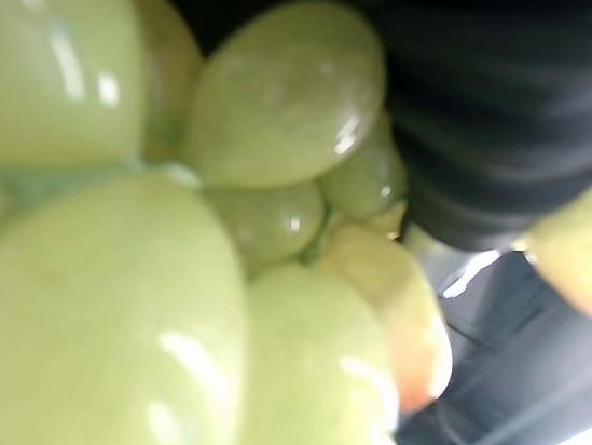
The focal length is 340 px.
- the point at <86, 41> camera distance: 49 millimeters.
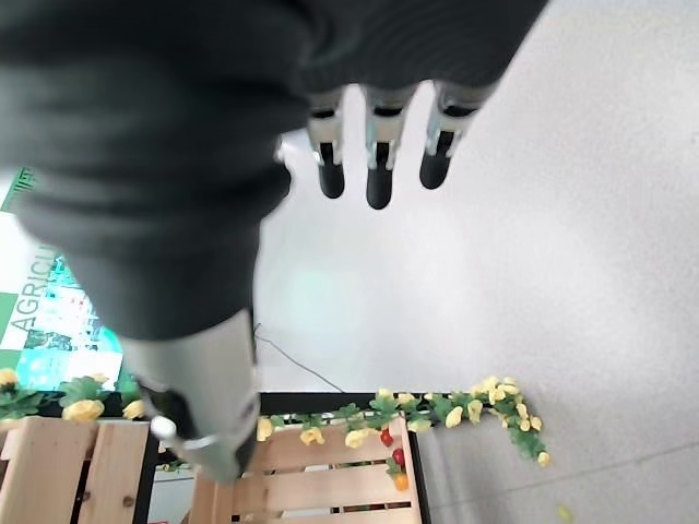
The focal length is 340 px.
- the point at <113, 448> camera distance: 517 millimeters.
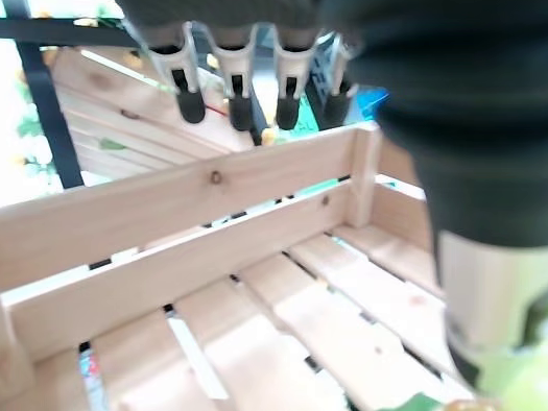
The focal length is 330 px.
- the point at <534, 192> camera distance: 69 millimeters.
